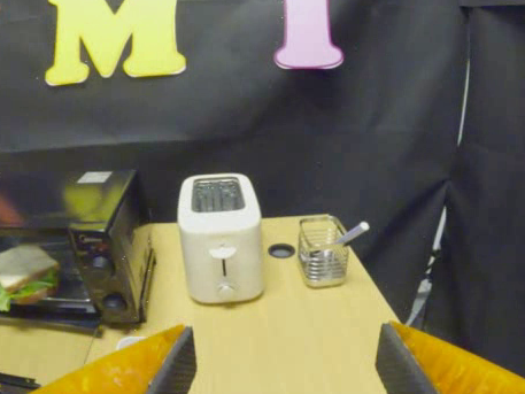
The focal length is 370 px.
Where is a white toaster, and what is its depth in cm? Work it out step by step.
Location: (218, 216)
Opposite edges: (180, 240), (259, 236)
Span in pixels = √((259 - 180)² + (240 - 236)²) = 79 px
Actual span ≈ 11.7 cm
Distance from the camera = focal length · actual span / span in pixels = 370 · 11.7 / 79 = 54.8 cm
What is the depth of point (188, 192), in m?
0.612
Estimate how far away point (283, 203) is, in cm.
90.3
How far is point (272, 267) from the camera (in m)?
0.675
